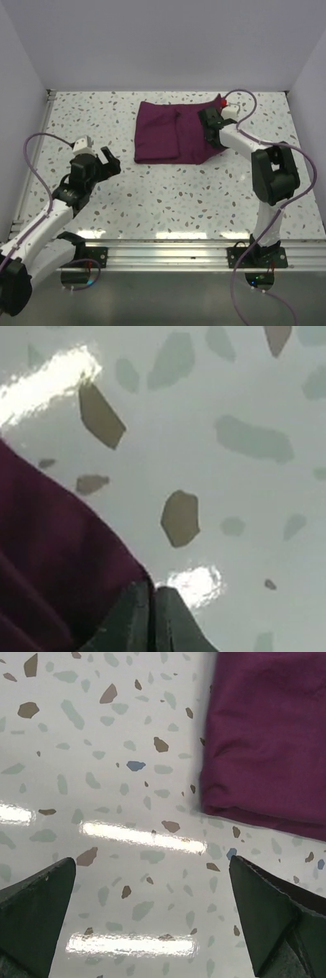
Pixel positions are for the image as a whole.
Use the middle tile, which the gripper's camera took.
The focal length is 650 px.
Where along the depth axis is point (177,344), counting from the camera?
22.0cm.

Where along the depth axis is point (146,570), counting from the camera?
21.5cm.

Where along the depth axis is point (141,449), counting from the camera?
21.5cm.

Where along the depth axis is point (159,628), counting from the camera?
11.3cm.

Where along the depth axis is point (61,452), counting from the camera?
20.6cm.

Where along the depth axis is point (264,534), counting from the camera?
23.0cm.

